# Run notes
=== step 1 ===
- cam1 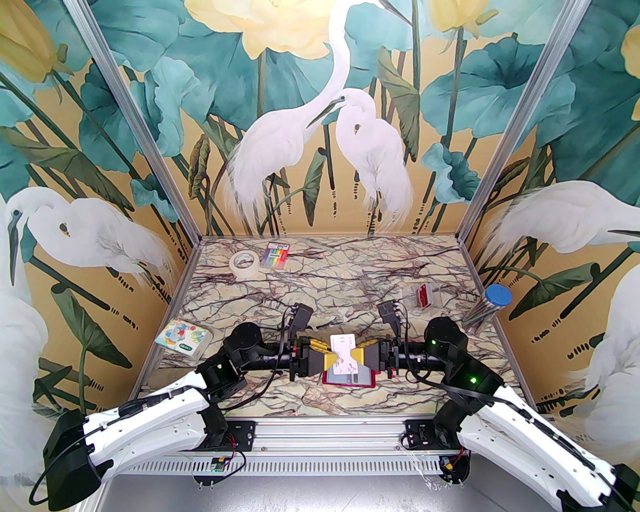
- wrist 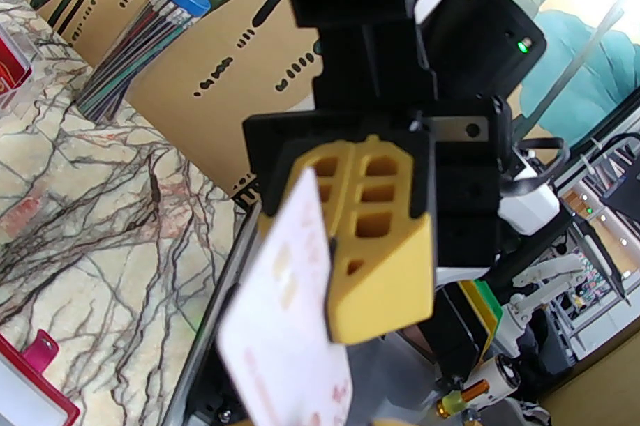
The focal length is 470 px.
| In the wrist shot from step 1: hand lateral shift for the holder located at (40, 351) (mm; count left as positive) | 200 |
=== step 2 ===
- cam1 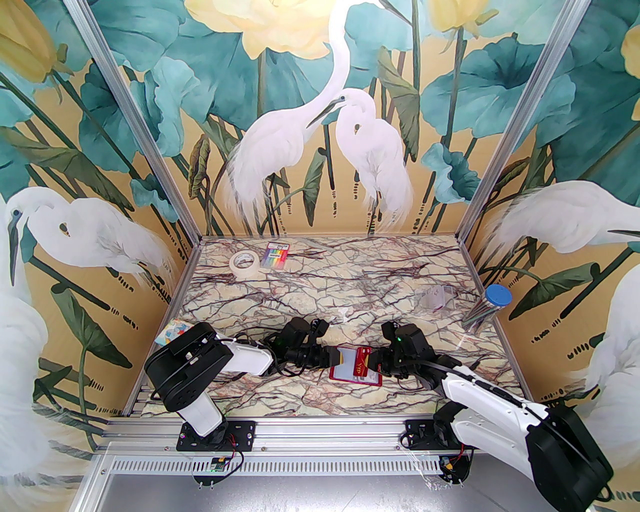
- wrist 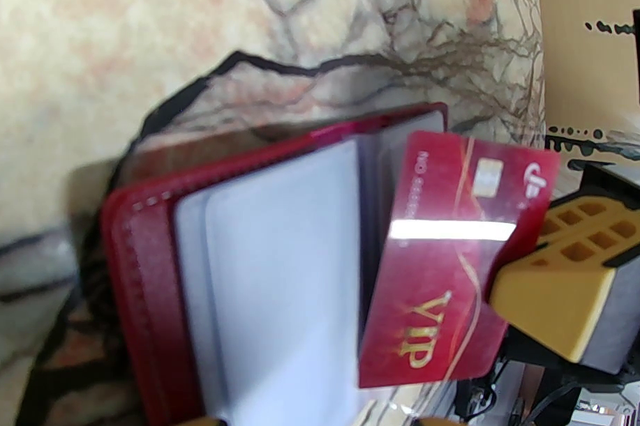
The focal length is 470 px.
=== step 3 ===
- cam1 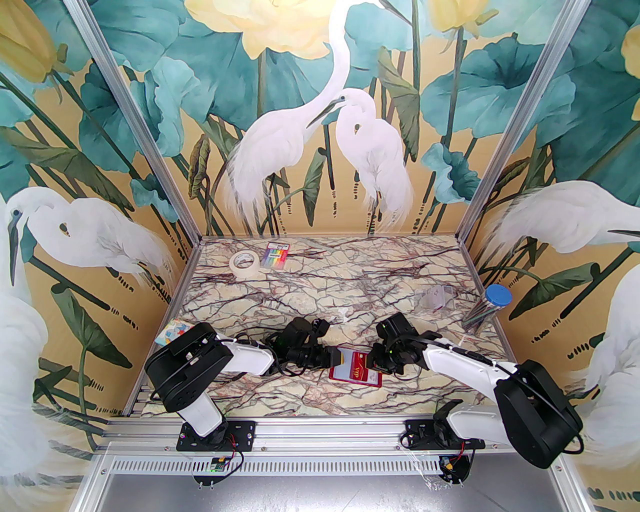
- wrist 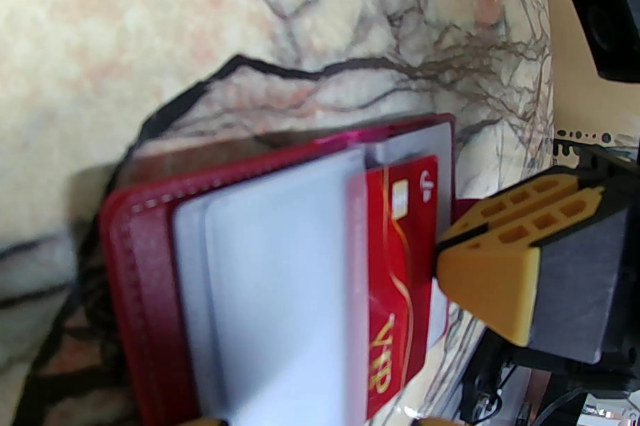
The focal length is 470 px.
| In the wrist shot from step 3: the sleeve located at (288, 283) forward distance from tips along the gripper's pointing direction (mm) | 22 |
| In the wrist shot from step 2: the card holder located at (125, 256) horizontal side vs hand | left |
